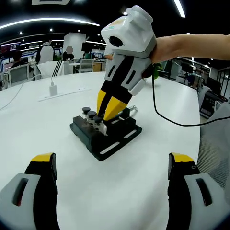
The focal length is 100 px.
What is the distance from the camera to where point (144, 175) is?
0.524 feet

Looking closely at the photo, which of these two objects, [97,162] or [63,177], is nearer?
[63,177]

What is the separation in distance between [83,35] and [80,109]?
18.994 ft

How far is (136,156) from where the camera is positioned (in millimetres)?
198

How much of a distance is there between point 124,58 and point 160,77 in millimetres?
1645

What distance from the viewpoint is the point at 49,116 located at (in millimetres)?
283

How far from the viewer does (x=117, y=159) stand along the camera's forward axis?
7.40 inches

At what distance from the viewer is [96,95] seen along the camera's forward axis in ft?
1.567

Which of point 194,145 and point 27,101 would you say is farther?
point 27,101

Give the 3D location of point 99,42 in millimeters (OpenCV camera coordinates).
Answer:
(-880, -4306, 4862)

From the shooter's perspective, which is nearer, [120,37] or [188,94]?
[120,37]

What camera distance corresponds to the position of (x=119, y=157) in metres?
0.194

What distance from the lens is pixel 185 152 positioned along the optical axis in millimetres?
209

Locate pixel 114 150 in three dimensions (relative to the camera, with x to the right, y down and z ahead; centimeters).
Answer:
(-0.1, 7.5, 20.3)

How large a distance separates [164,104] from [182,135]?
0.245 metres

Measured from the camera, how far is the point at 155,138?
25.4 centimetres

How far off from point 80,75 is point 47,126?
87.6 centimetres
